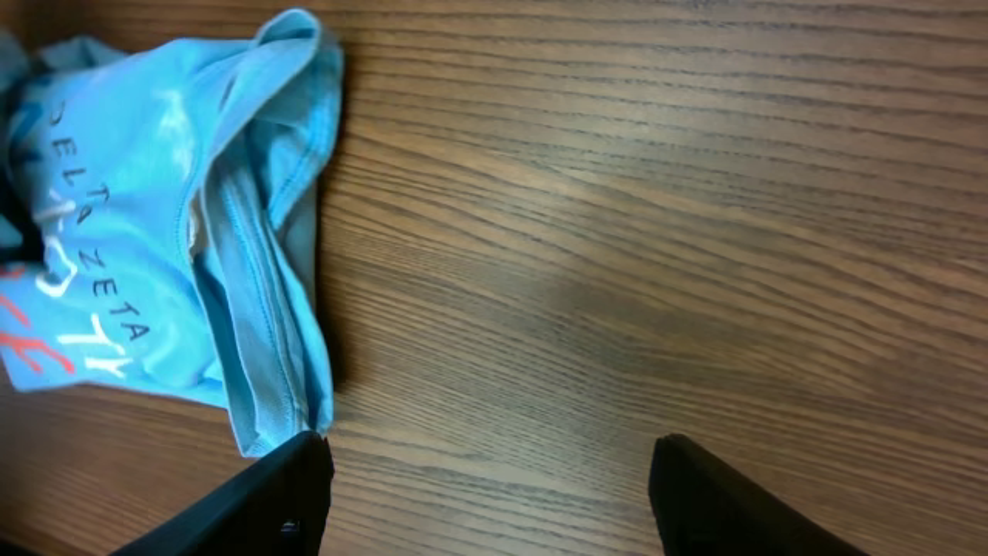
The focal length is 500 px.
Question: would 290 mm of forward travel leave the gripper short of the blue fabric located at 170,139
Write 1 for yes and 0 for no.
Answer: 0

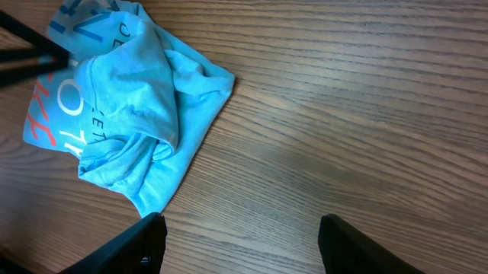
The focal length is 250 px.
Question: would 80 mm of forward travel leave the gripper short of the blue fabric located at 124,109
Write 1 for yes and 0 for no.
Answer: 1

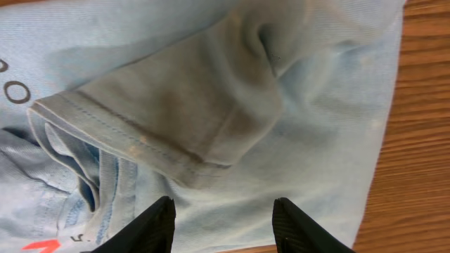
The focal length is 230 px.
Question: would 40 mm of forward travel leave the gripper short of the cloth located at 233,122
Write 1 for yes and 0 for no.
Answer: 1

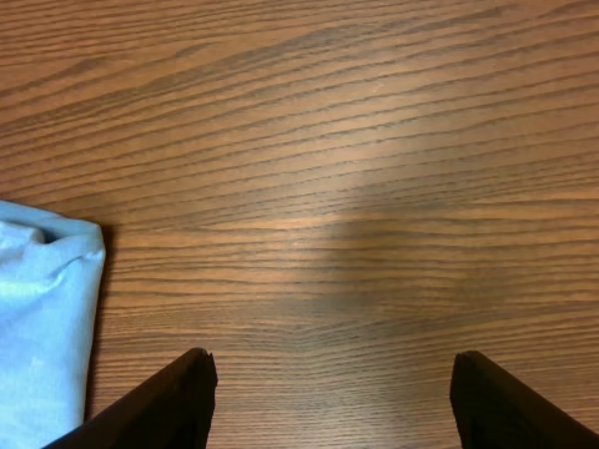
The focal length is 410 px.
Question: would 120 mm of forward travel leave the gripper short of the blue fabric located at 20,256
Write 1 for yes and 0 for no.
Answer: 1

